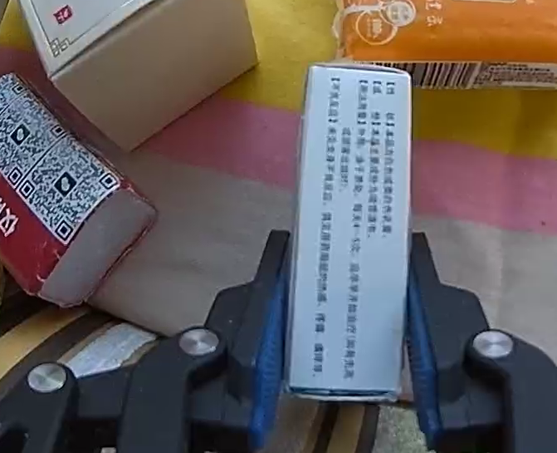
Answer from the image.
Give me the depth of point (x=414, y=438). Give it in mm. roughly 121 mm
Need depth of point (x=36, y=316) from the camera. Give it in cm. roughly 13.8 cm
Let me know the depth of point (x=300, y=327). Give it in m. roughly 0.101 m
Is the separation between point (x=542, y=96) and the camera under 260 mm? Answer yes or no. yes
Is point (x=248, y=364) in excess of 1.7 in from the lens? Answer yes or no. yes
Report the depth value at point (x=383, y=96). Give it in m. roughly 0.108 m
